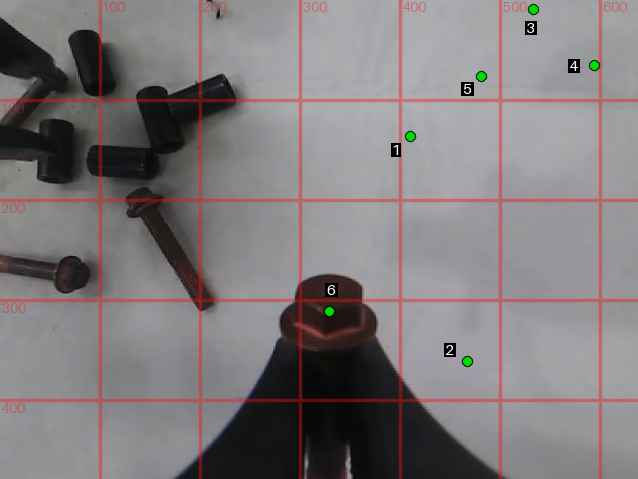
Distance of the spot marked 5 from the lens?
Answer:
265 mm
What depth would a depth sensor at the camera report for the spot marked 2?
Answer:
253 mm
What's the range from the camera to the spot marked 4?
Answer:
256 mm
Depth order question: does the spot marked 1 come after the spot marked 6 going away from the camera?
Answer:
yes
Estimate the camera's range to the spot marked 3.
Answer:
264 mm
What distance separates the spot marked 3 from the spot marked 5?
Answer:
45 mm
